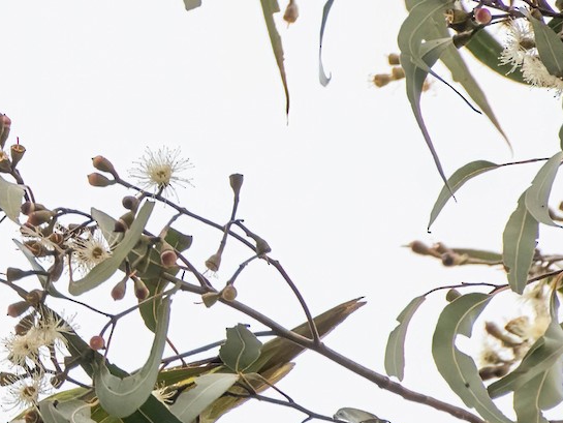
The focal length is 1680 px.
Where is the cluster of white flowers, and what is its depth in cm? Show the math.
Location: (527, 57)
Opposite edges: (504, 24), (558, 92)
Size in the image = sqrt((558 - 504)^2 + (92 - 24)^2) = 87 px
Actual size: about 3.8 cm
Distance = focal length * actual size / size in the image = 1680 * 3.8 / 87 = 73.4 cm
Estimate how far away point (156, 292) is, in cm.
75.6
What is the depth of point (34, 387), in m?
0.755
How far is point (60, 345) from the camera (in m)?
0.750
